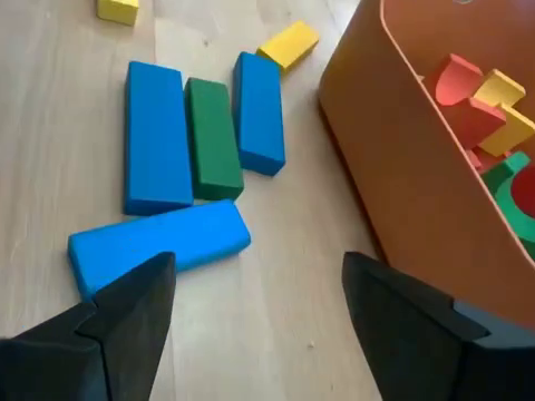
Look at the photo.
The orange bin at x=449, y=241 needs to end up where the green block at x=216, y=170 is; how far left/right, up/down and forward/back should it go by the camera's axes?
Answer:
107mm left; 34mm up; 17mm forward
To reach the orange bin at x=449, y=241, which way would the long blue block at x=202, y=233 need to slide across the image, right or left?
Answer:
Right
